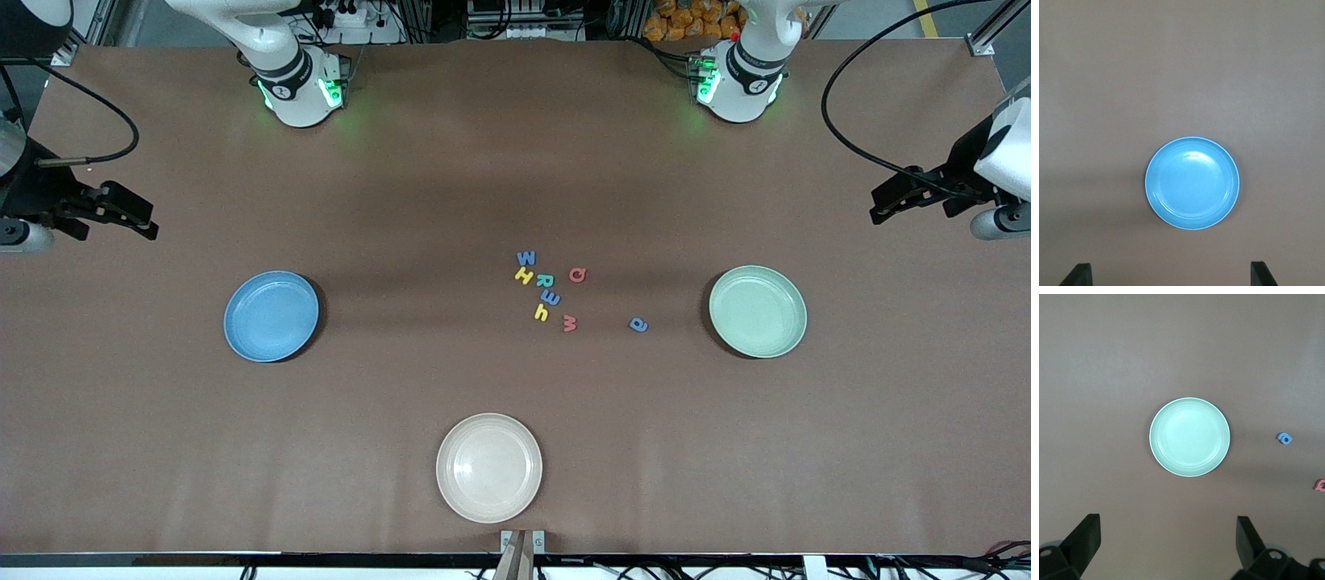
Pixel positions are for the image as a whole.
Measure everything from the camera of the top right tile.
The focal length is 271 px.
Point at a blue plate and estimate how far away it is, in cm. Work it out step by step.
Position in the image: (1192, 183)
Opposite edges: (1144, 183), (1240, 183)
Apparent span = 1240 - 1144 = 96 px
Actual span ≈ 20.0 cm
Distance from the camera = focal length * actual span / apparent span = 271 * 20.0 / 96 = 56.5 cm
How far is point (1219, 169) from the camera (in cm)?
57.7
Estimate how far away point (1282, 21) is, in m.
0.549
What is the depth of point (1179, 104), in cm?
57.1
